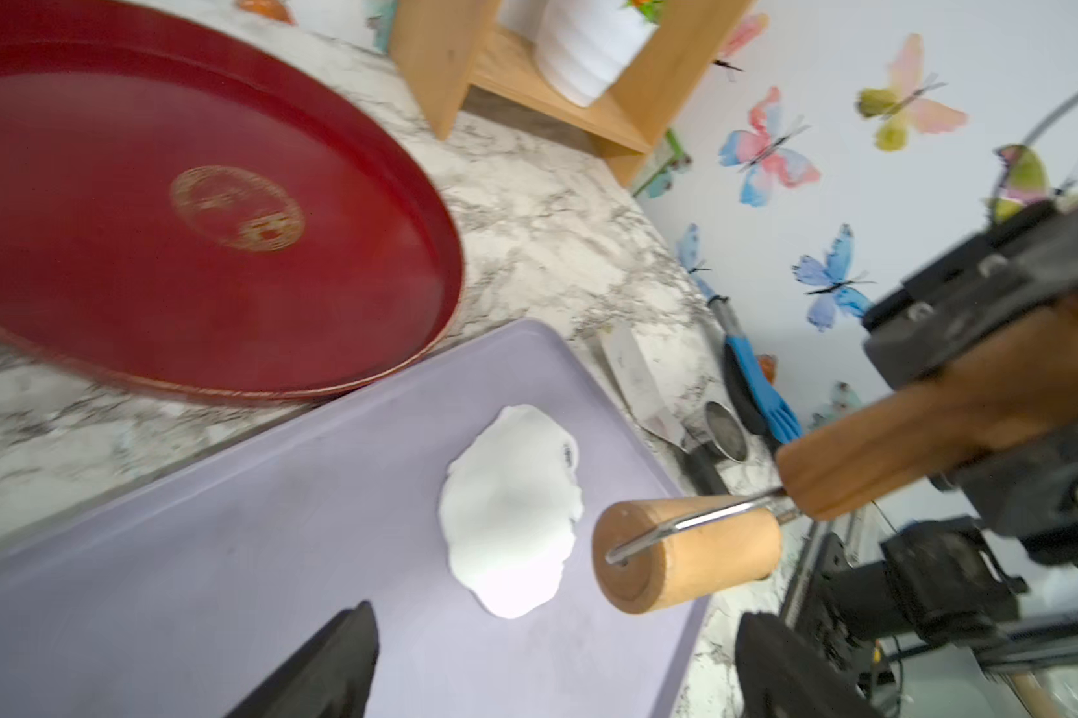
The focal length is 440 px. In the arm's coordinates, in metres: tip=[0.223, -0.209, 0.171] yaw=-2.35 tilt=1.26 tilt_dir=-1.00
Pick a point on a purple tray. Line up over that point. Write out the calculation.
Purple tray: pixel (110, 634)
Where the gripper would land: (358, 716)
Error right in the image: about -0.098 m
Error up in the image: about 0.018 m
Image right, in the arm's axes = (cos(yaw), sin(yaw)) = (cos(-2.35), sin(-2.35)) = (-0.703, -0.711)
Image up, in the arm's axes = (-sin(yaw), cos(yaw)) = (0.711, -0.703)
Move = error right * image right + error up * image up = -0.098 * (-0.703, -0.711) + 0.018 * (0.711, -0.703) = (0.082, 0.057) m
New position = tip + move = (0.223, -0.209) + (0.082, 0.057) = (0.305, -0.152) m
Length of the move = sqrt(0.082^2 + 0.057^2) = 0.100 m
Already lined up (within 0.02 m)? 0.100 >= 0.02, so no
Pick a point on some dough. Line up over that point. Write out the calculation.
Dough: pixel (512, 504)
Where the gripper would land: (358, 716)
Error right in the image: about 0.069 m
Error up in the image: about 0.114 m
Image right, in the arm's axes = (cos(yaw), sin(yaw)) = (cos(-2.35), sin(-2.35)) = (-0.703, -0.711)
Image up, in the arm's axes = (-sin(yaw), cos(yaw)) = (0.711, -0.703)
Move = error right * image right + error up * image up = 0.069 * (-0.703, -0.711) + 0.114 * (0.711, -0.703) = (0.033, -0.129) m
New position = tip + move = (0.223, -0.209) + (0.033, -0.129) = (0.256, -0.338) m
Length of the move = sqrt(0.033^2 + (-0.129)^2) = 0.133 m
Already lined up (within 0.02 m)? 0.133 >= 0.02, so no
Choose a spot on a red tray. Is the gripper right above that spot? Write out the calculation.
Red tray: pixel (183, 226)
Where the gripper would land: (358, 716)
Error right in the image: about -0.168 m
Error up in the image: about 0.214 m
Image right, in the arm's axes = (cos(yaw), sin(yaw)) = (cos(-2.35), sin(-2.35)) = (-0.703, -0.711)
Image up, in the arm's axes = (-sin(yaw), cos(yaw)) = (0.711, -0.703)
Move = error right * image right + error up * image up = -0.168 * (-0.703, -0.711) + 0.214 * (0.711, -0.703) = (0.270, -0.031) m
New position = tip + move = (0.223, -0.209) + (0.270, -0.031) = (0.493, -0.240) m
Length of the move = sqrt(0.270^2 + (-0.031)^2) = 0.272 m
Lined up (within 0.02 m)? 0.272 >= 0.02, so no
